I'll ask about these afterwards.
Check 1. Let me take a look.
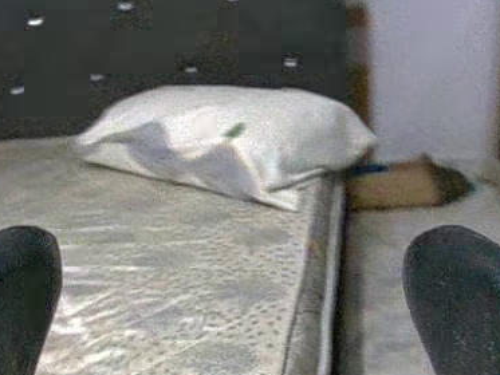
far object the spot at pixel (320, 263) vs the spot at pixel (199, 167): The spot at pixel (199, 167)
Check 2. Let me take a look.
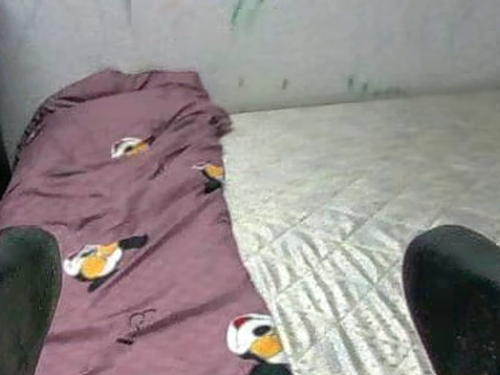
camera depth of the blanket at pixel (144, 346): 606 millimeters
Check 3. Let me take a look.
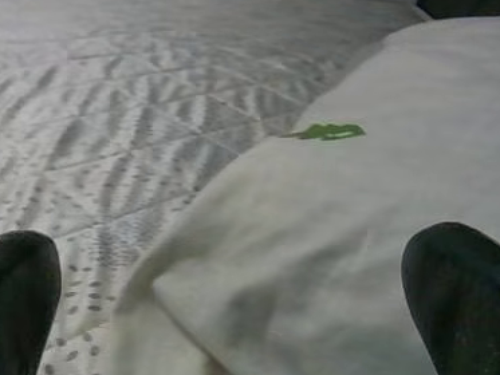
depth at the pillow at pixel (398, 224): 274 millimeters
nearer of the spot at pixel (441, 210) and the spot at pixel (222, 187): The spot at pixel (441, 210)
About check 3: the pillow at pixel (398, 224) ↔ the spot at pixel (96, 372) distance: 185 millimeters
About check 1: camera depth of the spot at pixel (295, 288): 776 millimeters
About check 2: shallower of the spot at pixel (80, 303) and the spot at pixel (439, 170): The spot at pixel (80, 303)
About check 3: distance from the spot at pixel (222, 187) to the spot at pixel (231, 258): 43 millimeters
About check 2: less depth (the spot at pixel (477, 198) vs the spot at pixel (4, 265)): The spot at pixel (4, 265)
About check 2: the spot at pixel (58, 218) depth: 891 millimeters
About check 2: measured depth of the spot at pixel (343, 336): 642 millimeters
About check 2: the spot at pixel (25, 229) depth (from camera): 91 millimeters
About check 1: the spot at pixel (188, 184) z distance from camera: 1147 millimeters
